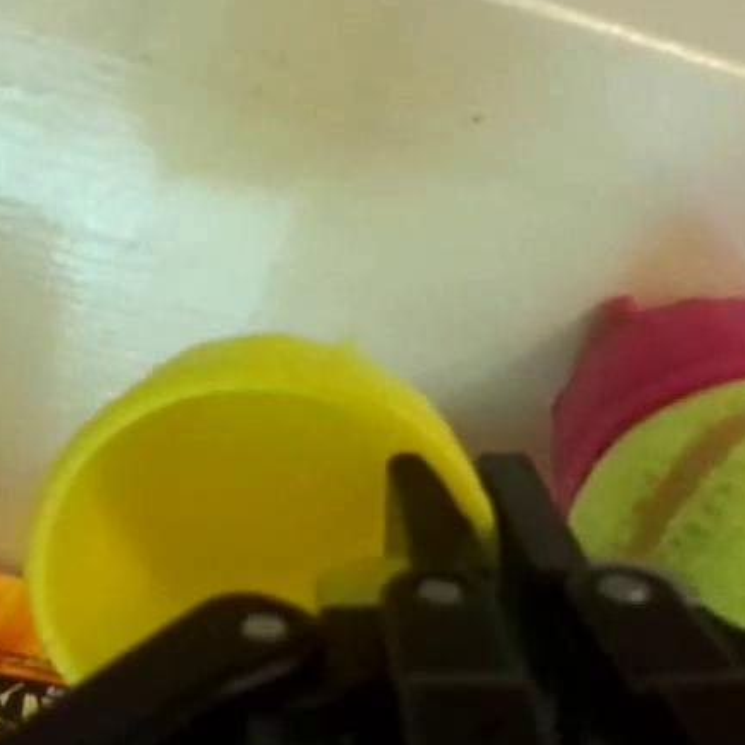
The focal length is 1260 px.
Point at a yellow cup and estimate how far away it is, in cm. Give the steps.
Pixel: (214, 490)
Endpoints: (25, 570), (430, 407)
Size in the image = √((430 − 25)² + (570 − 407)²) = 437 px
Real size ≈ 6.0 cm
Depth = focal length × real size / size in the image = 1260 × 6.0 / 437 = 17.3 cm
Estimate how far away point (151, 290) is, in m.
0.223
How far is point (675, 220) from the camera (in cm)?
21.7
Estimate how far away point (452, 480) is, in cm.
16.0
